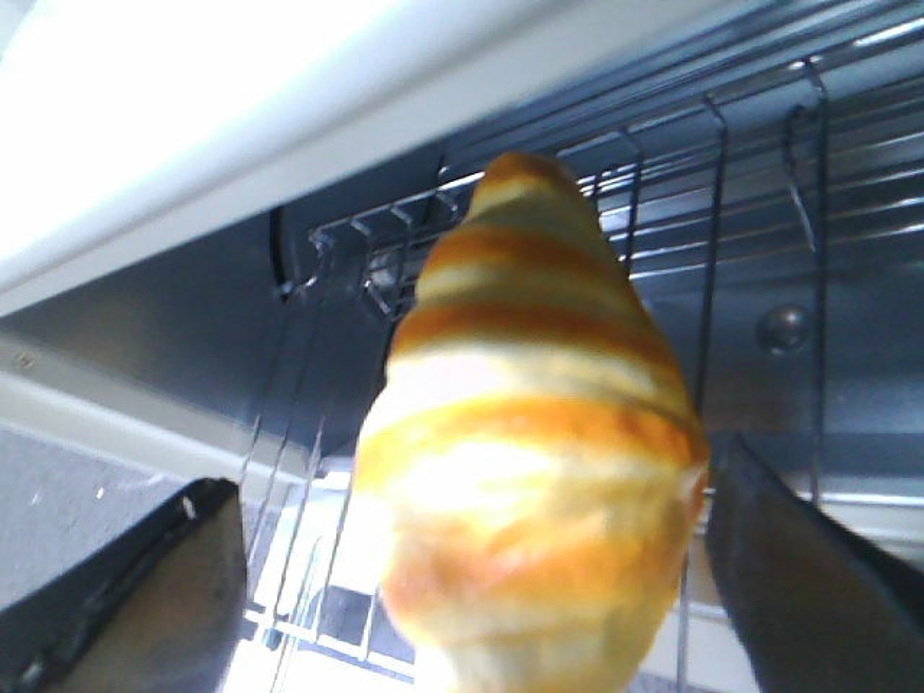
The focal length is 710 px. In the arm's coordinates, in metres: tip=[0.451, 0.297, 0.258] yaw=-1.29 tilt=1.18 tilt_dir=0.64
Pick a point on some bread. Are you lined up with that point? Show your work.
Bread: at (534, 448)
Going straight down, the gripper lands at: (519, 545)
Offset right in the picture ≈ 0.010 m
Offset up in the picture ≈ 0.013 m
Picture right, in the arm's axes = (cos(yaw), sin(yaw)) = (cos(-1.29), sin(-1.29)) = (0.277, -0.961)
Picture up, in the arm's axes = (-sin(yaw), cos(yaw)) = (0.961, 0.277)
Move = offset right · picture right + offset up · picture up = 0.010 · (0.277, -0.961) + 0.013 · (0.961, 0.277) = (0.015, -0.006) m
New position = tip + move = (0.451, 0.297) + (0.015, -0.006) = (0.466, 0.291) m
Distance to move = √(0.015² + (-0.006)²) = 0.016 m
Lined up (within 0.02 m)? 0.016 < 0.02, so yes
